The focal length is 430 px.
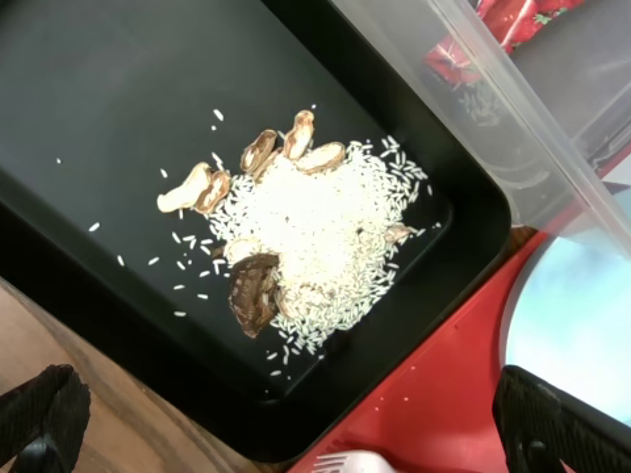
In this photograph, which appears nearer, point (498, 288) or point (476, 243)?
point (476, 243)

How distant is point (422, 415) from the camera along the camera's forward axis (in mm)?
276

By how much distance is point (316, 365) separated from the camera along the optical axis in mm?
255

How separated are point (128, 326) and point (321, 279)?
107 mm

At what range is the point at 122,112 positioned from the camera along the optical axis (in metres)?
0.211

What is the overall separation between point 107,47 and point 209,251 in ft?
0.374

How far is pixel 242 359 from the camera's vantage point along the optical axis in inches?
9.73

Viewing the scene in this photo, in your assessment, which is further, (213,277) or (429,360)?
(429,360)

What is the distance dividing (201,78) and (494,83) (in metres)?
0.140

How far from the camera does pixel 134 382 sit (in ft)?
0.796

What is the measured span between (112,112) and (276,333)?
5.83 inches

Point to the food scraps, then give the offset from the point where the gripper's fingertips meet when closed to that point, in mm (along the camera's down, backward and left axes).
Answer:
(310,237), offset (-34, -138, -3)

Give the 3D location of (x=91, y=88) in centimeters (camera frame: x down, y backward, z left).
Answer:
(-7.4, -20.6, 11.2)

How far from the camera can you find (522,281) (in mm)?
265

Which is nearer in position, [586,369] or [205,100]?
[205,100]

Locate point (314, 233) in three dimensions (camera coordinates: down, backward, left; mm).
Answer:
(-2, -233, 1)

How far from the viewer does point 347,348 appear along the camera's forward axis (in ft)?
0.817

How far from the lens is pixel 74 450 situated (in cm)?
8.8

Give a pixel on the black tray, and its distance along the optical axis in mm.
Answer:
(67,132), 208 mm

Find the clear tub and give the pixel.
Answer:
(554,145)

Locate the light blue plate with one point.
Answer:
(606,327)
